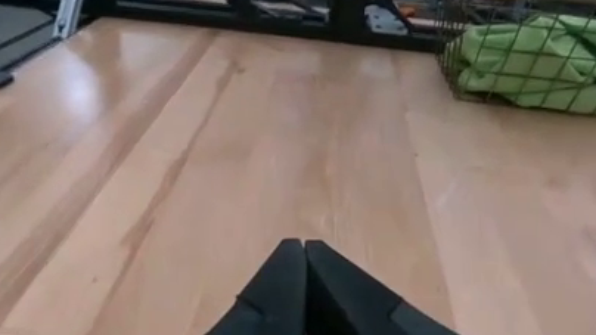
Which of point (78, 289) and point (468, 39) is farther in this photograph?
point (468, 39)

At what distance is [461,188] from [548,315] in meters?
0.12

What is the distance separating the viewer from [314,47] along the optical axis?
0.65 m

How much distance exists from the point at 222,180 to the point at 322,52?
32.9cm

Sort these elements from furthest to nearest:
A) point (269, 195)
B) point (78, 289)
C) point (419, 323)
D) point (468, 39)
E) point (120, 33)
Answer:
point (120, 33) → point (468, 39) → point (269, 195) → point (78, 289) → point (419, 323)

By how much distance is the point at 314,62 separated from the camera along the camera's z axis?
595mm

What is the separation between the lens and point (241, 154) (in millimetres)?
391

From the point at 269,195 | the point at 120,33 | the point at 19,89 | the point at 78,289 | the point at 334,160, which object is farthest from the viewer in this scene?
the point at 120,33

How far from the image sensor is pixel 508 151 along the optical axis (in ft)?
1.47

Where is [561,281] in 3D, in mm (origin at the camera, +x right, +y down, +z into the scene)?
(161, 70, 305)

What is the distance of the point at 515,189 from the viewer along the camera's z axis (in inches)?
15.38

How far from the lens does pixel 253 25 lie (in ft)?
2.20

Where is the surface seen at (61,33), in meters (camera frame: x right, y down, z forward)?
(-0.304, -0.173, 0.593)

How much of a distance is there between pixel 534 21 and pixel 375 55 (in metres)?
0.19

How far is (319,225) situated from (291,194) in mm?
38

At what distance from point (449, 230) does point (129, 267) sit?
0.21 metres

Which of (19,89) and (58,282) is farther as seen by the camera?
(19,89)

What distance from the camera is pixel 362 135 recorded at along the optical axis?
442 mm

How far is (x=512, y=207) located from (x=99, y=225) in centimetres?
29.6

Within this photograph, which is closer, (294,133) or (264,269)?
(264,269)

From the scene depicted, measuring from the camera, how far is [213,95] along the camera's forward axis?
19.08 inches

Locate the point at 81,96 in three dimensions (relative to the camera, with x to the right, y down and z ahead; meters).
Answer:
(-0.211, -0.069, 0.451)

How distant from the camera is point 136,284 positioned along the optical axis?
259 mm
